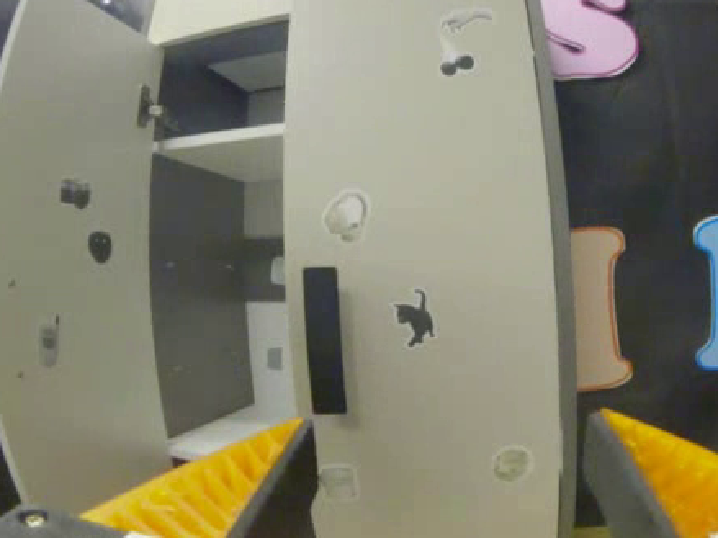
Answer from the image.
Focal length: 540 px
Operator: does the shelf @ (x=228, y=151) exceed 100 centimetres in distance from the camera
Robot: No.
Operator: how far is it the shelf @ (x=228, y=151) to pixel (x=378, y=450)
Measure in cm.
Robot: 45.5
Operator: Is pixel (x=532, y=476) less than 30 centimetres away from where the picture was taken?
Robot: No.
Operator: Which of pixel (x=584, y=401) and pixel (x=344, y=376) is the camera farther from?
Robot: pixel (x=584, y=401)
Operator: Please identify which of pixel (x=480, y=131) and pixel (x=229, y=164) is nearest the camera.
Robot: pixel (x=480, y=131)
Operator: Length of the straight line joining pixel (x=480, y=131) and pixel (x=584, y=401), in cm?
Robot: 59.1
Operator: distance from pixel (x=532, y=476) to pixel (x=229, y=164), in cm?
Robot: 60.4
